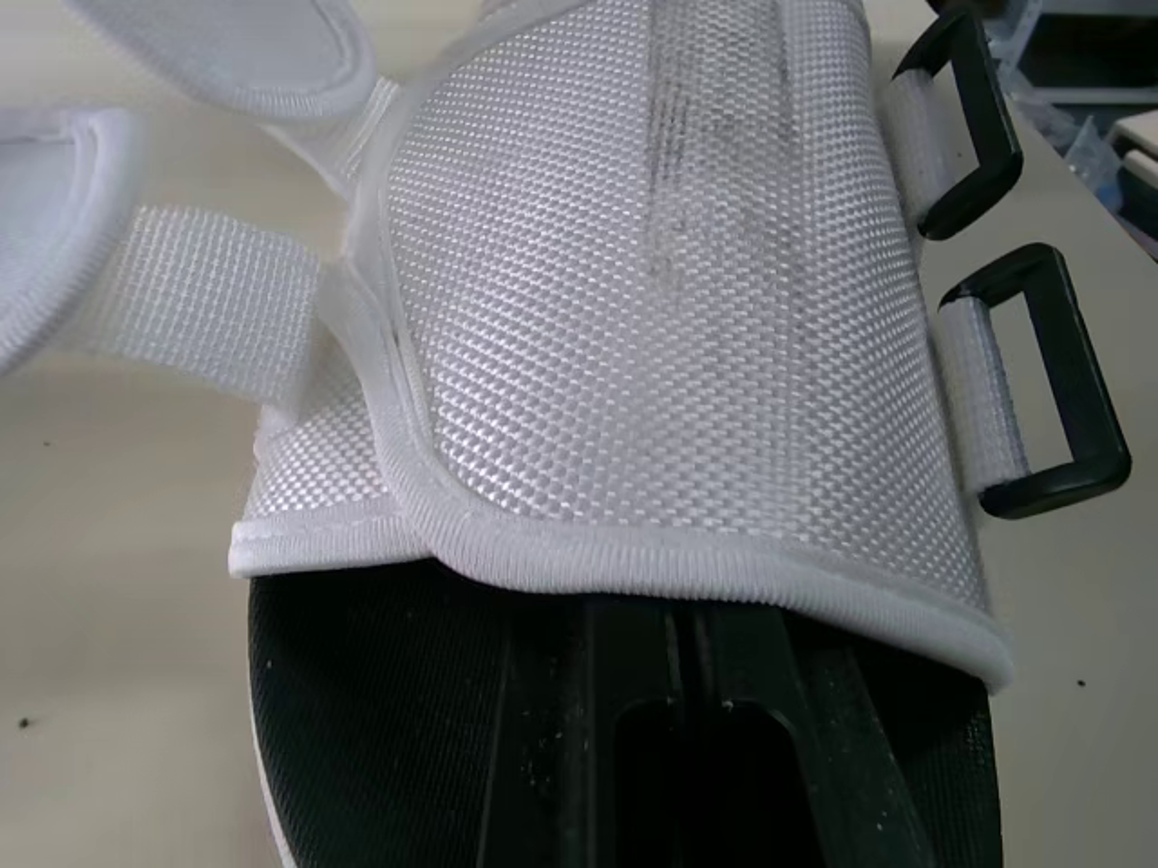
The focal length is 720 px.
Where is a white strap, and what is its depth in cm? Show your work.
Location: (990, 452)
Endpoints: (956, 300), (997, 482)
Size in the image = sqrt((997 - 956)^2 + (482 - 300)^2) = 187 px
Actual size: about 2.8 cm
Distance from the camera = focal length * actual size / size in the image = 720 * 2.8 / 187 = 10.8 cm
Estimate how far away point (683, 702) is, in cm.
6.0
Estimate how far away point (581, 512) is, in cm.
7.2
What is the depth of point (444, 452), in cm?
8.2
